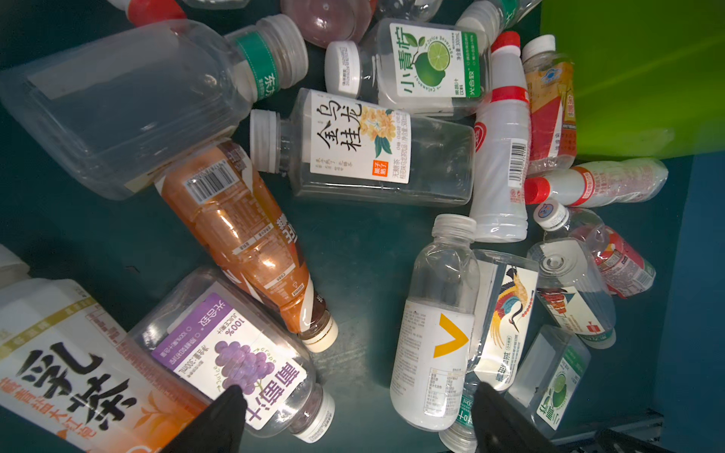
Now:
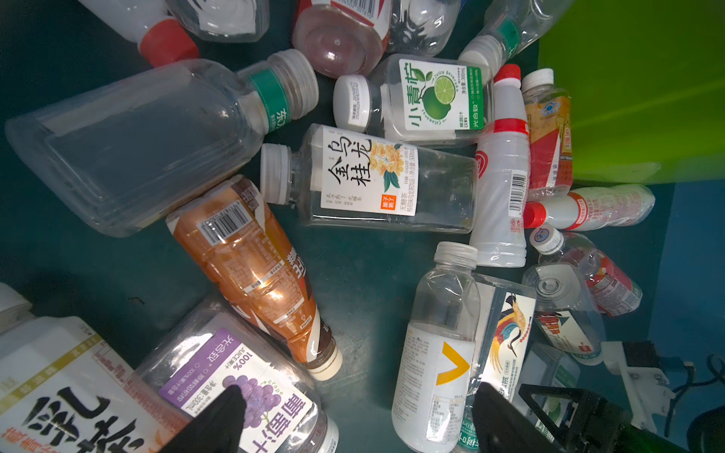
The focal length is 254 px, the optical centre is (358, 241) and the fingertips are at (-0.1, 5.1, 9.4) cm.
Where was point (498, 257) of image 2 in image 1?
[498, 229]
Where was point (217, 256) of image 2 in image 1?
[204, 215]
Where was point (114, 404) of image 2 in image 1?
[107, 363]
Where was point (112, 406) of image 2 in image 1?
[104, 365]
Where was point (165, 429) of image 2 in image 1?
[159, 391]
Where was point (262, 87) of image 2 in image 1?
[249, 51]
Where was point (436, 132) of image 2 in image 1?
[431, 99]
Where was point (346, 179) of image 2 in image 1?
[336, 144]
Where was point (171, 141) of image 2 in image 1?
[156, 98]
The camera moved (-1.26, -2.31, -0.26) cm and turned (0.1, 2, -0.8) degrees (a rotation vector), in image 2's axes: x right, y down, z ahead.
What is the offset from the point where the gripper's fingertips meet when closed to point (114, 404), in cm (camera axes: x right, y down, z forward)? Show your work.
Same point in image 1: (107, 363)
Lens distortion: small
With the camera's turn undone = (107, 363) rotated by (-0.1, -2, 0.8) degrees = (87, 364)
Disparity in y = 364 - 404 = -40 px
Pixels from centre = 364 - 241 = 123 px
Depth = (focal length * move down - pixels from centre * move ahead) / disparity = (254 * (-2.31) - 123 * (-0.26)) / (-40) = (-586.74 - (-31.98)) / (-40) = -554.76 / (-40) = 13.9 cm
Right of the camera ≈ -13.5 cm
Down from the camera ≈ 8.4 cm
Offset = (right, down, depth) - fingertips = (-13.5, 8.4, 13.9) - (-0.1, 5.1, 9.4) = (-13.4, 3.3, 4.5) cm
Is that point where the fingertips would close? no
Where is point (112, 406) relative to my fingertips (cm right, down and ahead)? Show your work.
Same point in image 1: (104, 365)
Lens distortion: small
With the camera's turn undone = (104, 365) rotated by (-0.1, -2, 0.8) degrees = (84, 366)
Disparity in y = 366 - 406 = -40 px
Pixels from centre = 366 - 241 = 125 px
Depth = (focal length * move down - pixels from centre * move ahead) / disparity = (254 * (-2.31) - 125 * (-0.26)) / (-40) = (-586.74 - (-32.5)) / (-40) = -554.24 / (-40) = 13.9 cm
Right of the camera ≈ -13.6 cm
Down from the camera ≈ 8.5 cm
Offset = (right, down, depth) - fingertips = (-13.6, 8.5, 13.9) - (-0.1, 5.1, 9.4) = (-13.5, 3.4, 4.5) cm
Is that point where the fingertips would close? no
